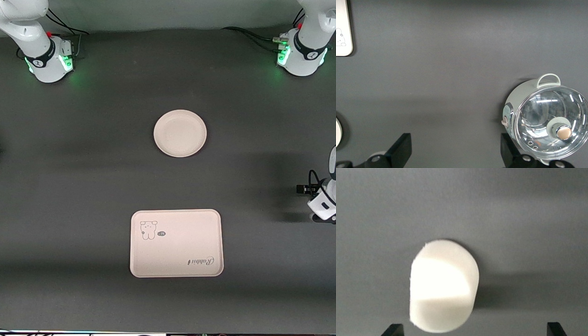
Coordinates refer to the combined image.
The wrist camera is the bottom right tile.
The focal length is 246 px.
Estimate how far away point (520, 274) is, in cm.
18.4
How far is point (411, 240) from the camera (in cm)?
18.0
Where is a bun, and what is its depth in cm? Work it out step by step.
Location: (444, 285)
Opposite edges: (443, 332), (445, 240)
Span in pixels = sqrt((445 - 443)^2 + (332 - 240)^2) = 92 px
Real span ≈ 6.3 cm
Distance = focal length * real span / span in pixels = 246 * 6.3 / 92 = 16.8 cm
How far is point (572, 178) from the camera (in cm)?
15.1
